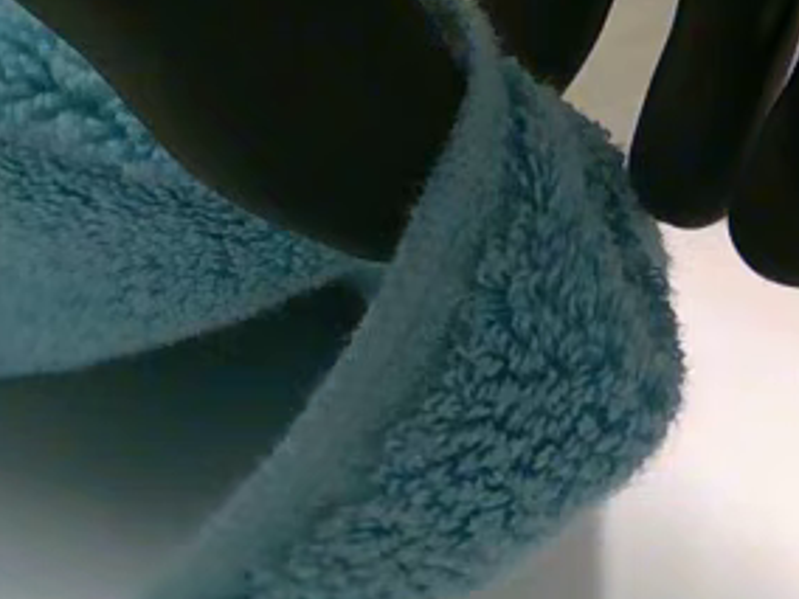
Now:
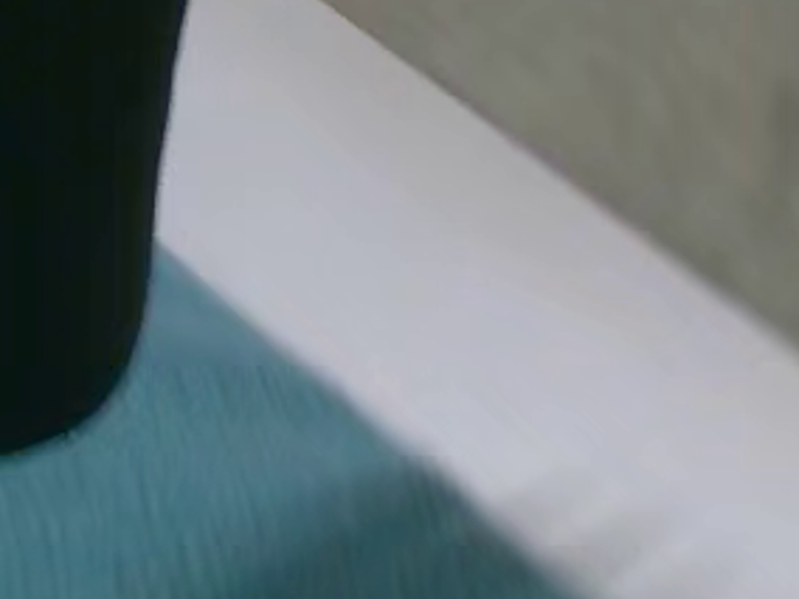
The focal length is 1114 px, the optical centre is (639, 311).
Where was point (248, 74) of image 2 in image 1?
out of view
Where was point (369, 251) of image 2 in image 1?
out of view
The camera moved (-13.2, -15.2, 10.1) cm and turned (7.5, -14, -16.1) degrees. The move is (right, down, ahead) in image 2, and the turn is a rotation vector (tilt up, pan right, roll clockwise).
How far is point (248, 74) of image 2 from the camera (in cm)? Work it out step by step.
Same point in image 1: out of view, so can't triangulate
Depth by eye: about 58.0 cm
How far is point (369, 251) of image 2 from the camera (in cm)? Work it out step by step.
Same point in image 1: out of view, so can't triangulate
Depth by eye: about 49.3 cm
